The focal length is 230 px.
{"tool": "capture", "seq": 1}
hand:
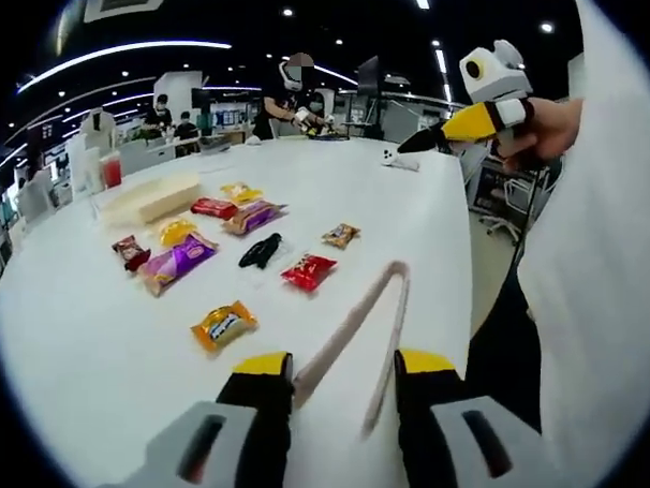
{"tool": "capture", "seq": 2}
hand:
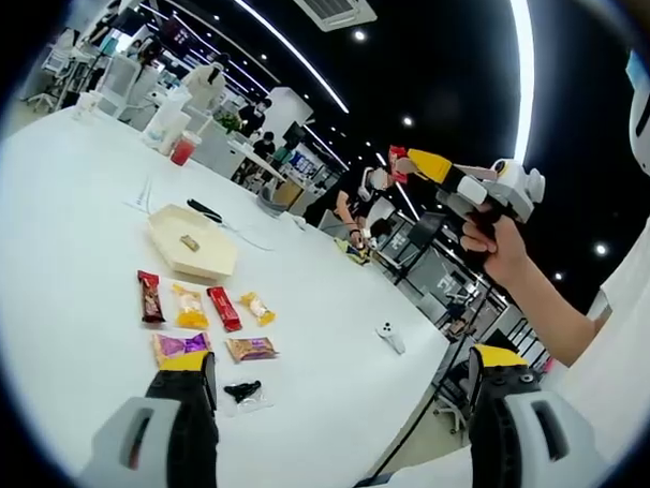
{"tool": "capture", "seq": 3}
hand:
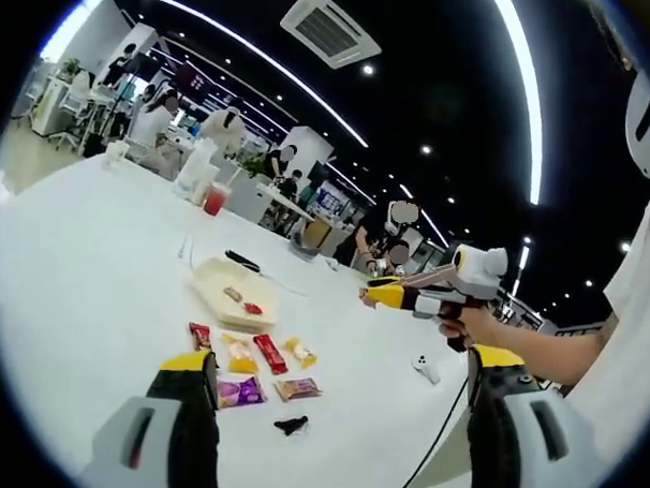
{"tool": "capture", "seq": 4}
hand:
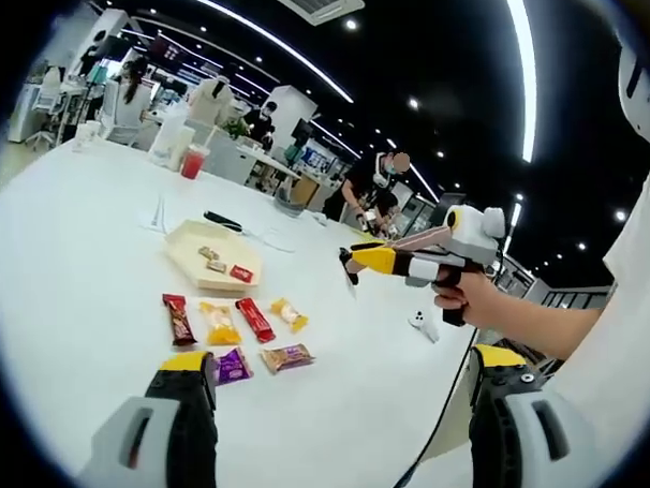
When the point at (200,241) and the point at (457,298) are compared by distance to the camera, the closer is the point at (457,298).
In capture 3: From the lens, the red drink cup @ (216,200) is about 0.83 m away.
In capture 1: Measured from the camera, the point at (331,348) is 0.13 m away.
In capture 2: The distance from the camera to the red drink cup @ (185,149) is 0.69 m.
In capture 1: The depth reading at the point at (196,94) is 2.66 m.
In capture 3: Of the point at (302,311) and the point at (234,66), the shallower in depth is the point at (302,311).
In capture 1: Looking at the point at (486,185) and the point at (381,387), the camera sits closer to the point at (381,387).
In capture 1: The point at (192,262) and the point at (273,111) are 1.55 m apart.
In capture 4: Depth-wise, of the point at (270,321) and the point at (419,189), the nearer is the point at (270,321).
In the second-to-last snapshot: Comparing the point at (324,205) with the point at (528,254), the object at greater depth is the point at (324,205).
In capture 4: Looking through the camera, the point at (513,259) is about 4.77 m away.
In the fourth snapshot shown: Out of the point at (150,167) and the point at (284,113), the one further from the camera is the point at (284,113).
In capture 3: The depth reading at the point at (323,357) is 0.47 m.
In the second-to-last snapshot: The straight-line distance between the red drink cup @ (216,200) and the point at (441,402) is 1.08 m.
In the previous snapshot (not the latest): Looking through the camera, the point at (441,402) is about 0.51 m away.
